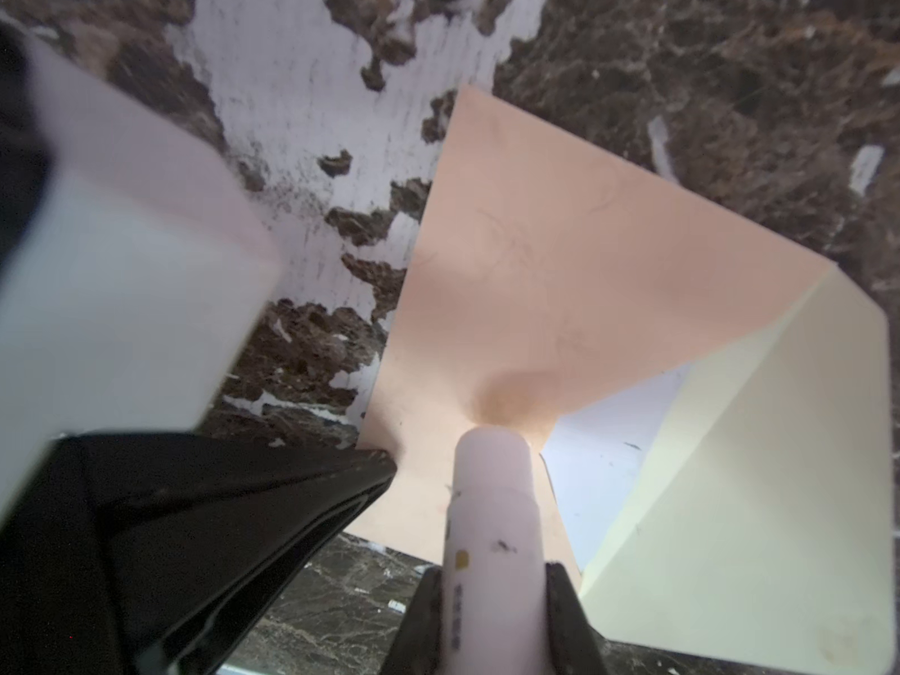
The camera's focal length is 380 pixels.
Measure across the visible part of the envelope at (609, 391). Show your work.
Physical size ≈ 19.3 cm
Edge pixels: (398, 305), (892, 507)
Apparent size = √((892 - 398)² + (507 - 305)²) = 534 px
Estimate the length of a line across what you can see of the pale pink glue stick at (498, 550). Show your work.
Physical size ≈ 2.2 cm
Edge pixels: (444, 550), (542, 550)
Apparent size = 542 - 444 = 98 px
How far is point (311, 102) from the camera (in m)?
0.10
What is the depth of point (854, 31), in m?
0.09
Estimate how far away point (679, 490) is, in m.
0.14
